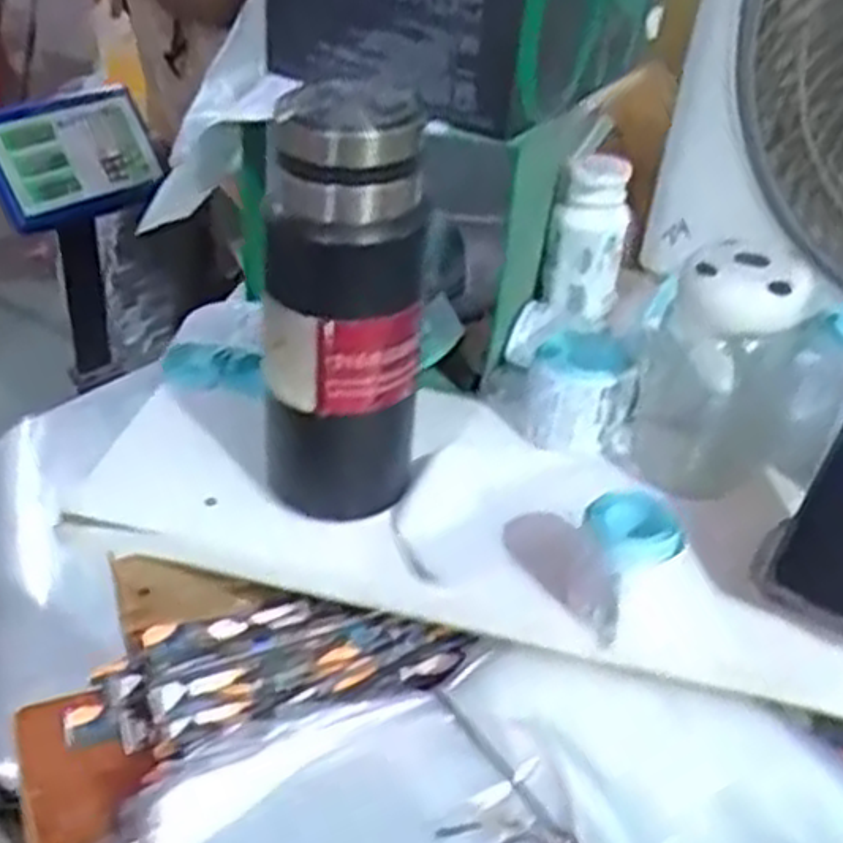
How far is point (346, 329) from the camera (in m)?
0.51
